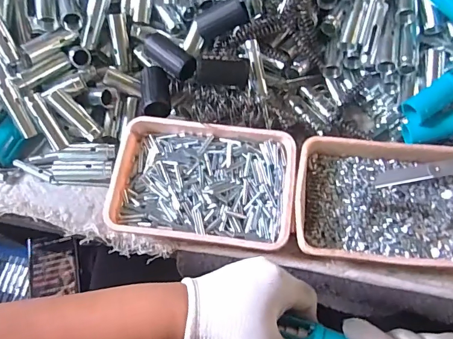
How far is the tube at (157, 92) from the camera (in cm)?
49.8
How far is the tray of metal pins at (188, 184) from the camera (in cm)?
46.7
